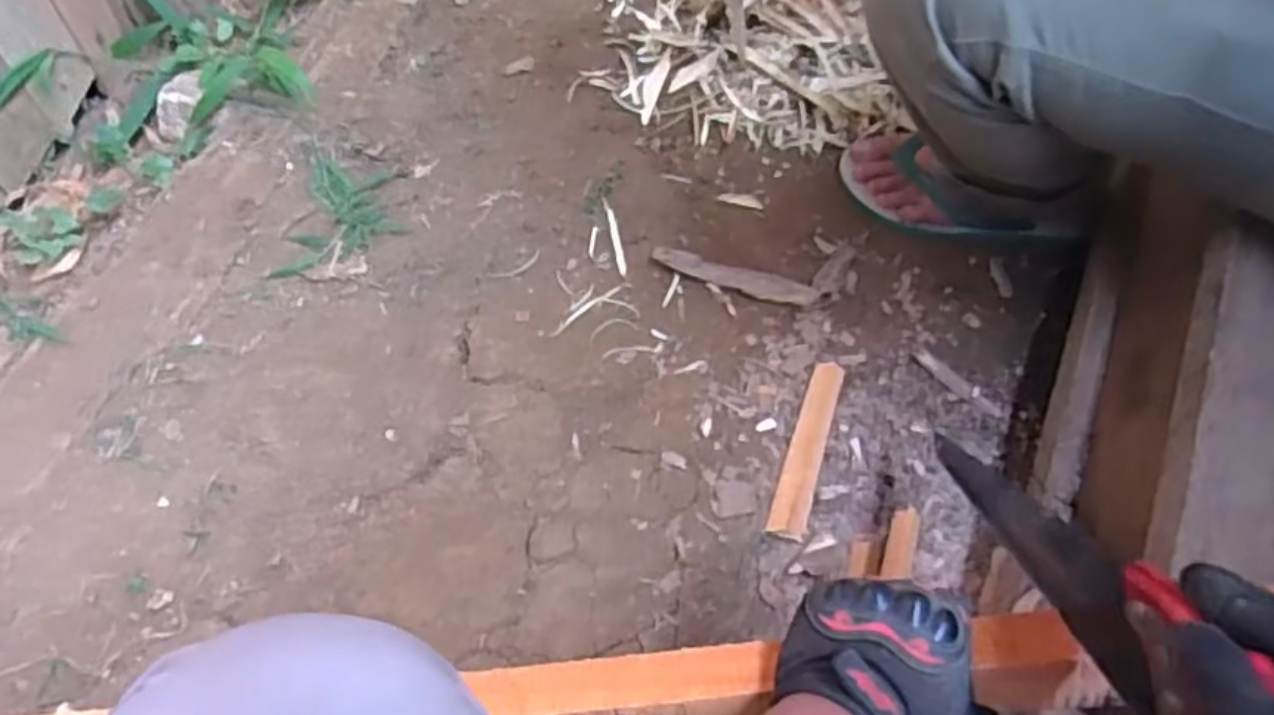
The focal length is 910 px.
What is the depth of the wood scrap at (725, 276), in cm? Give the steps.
Edges: (650, 256), (818, 300)
Physical size: about 17.6 cm
Apparent size = sqrt((818 - 650)^2 + (300 - 256)^2) = 174 px
Distance = focal length * physical size / apparent size = 910 * 17.6 / 174 = 92.0 cm
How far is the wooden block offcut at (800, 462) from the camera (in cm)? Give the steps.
Edges: (827, 362), (783, 538)
Physical size: about 16.8 cm
Apparent size = sqrt((827 - 783)^2 + (538 - 362)^2) = 181 px
Distance = focal length * physical size / apparent size = 910 * 16.8 / 181 = 84.5 cm
